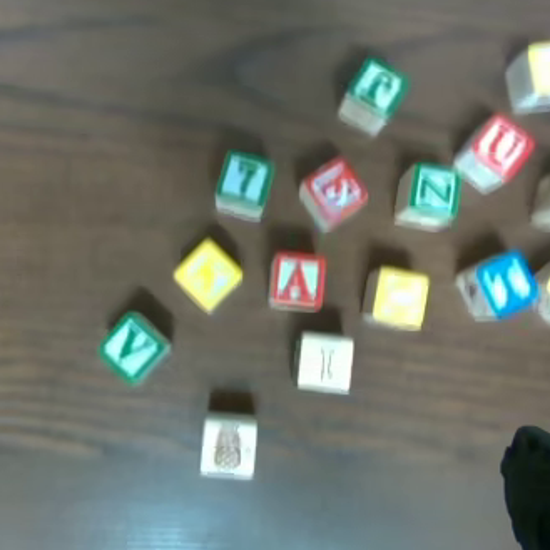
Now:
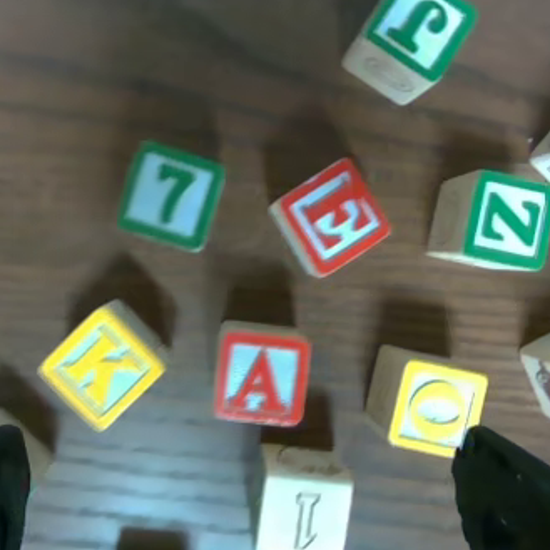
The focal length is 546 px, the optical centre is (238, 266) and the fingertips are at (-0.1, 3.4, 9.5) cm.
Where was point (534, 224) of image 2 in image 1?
[449, 190]
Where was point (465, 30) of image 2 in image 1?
[403, 89]
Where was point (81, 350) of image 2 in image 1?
[194, 265]
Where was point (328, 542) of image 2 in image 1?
[340, 378]
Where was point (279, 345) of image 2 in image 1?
[307, 258]
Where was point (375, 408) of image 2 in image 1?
[367, 308]
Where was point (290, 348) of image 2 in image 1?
[313, 260]
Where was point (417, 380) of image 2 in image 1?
[388, 279]
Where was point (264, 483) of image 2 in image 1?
[301, 343]
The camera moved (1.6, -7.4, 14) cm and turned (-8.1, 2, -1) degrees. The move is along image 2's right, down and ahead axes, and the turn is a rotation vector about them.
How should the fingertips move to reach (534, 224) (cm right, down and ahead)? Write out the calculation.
Match in image 1: (449, 190)
Lens distortion: small
Without the rotation = (449, 190) rotated by (8.1, -2, 1) degrees = (435, 114)
Shift in y = 114 - 224 = -110 px
Pixels from centre = 114 - 266 = -152 px
Depth = (focal length × move down - pixels from centre × move ahead) / shift = (546 × (-7.4) - (-152) × 14) / (-110) = (-4040.4 - (-2128)) / (-110) = -1912.4 / (-110) = 17.4 cm
Right of the camera = (x - centre x) × depth / focal length = (534 - 238) × 17.4 / 546 = 9.4 cm
Down from the camera = (y - centre y) × depth / focal length = (224 - 266) × 17.4 / 546 = -1.3 cm
From the fingertips = (right, down, depth) - fingertips = (9.4, -1.3, 17.4) - (-0.1, 3.4, 9.5) = (9.5, -4.7, 7.9) cm
Is that point where the fingertips would close? no
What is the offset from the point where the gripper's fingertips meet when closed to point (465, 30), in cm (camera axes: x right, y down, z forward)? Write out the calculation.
Match in image 1: (403, 89)
Lens distortion: small
Without the rotation = (403, 89) rotated by (8.1, -2, 1) degrees = (395, 4)
Shift in x = 395 - 465 = -70 px
Pixels from centre = 395 - 238 = 157 px
Depth = (focal length × move right - pixels from centre × move ahead) / shift = (546 × 1.6 - 157 × 14) / (-70) = (873.6 - 2198) / (-70) = -1324.4 / (-70) = 18.9 cm
Right of the camera = (x - centre x) × depth / focal length = (465 - 238) × 18.9 / 546 = 7.9 cm
Down from the camera = (y - centre y) × depth / focal length = (30 - 266) × 18.9 / 546 = -8.2 cm
From the fingertips = (right, down, depth) - fingertips = (7.9, -8.2, 18.9) - (-0.1, 3.4, 9.5) = (8.0, -11.6, 9.4) cm
Is that point where the fingertips would close? no
